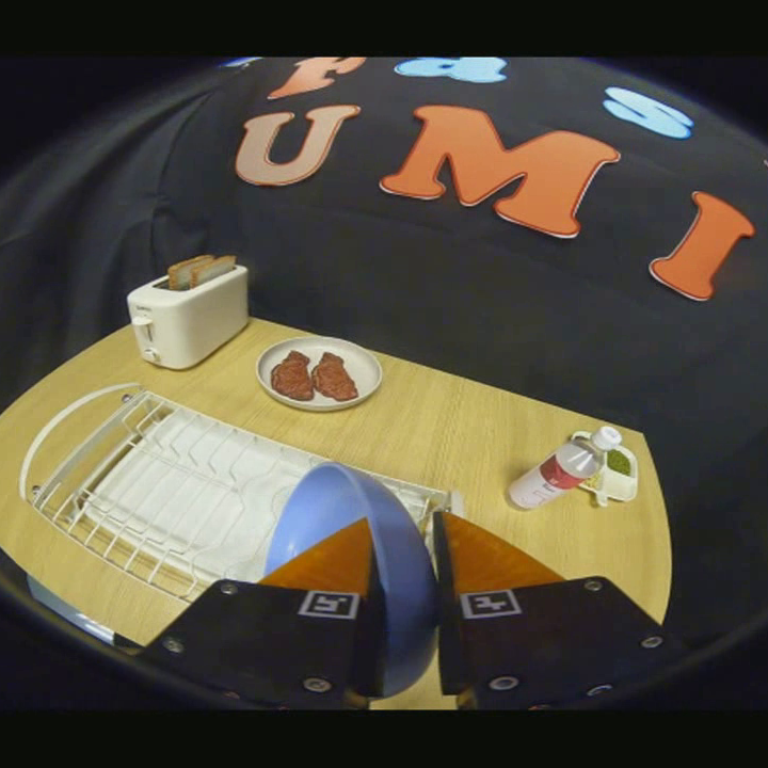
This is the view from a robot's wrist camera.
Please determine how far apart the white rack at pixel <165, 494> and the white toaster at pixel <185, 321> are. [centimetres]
About 27.4 cm
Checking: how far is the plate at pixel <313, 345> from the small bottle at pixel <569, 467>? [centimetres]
About 45.6 cm
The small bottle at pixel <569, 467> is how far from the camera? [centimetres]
About 36.4 cm
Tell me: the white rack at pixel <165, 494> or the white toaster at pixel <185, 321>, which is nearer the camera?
The white rack
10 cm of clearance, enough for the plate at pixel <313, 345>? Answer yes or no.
No
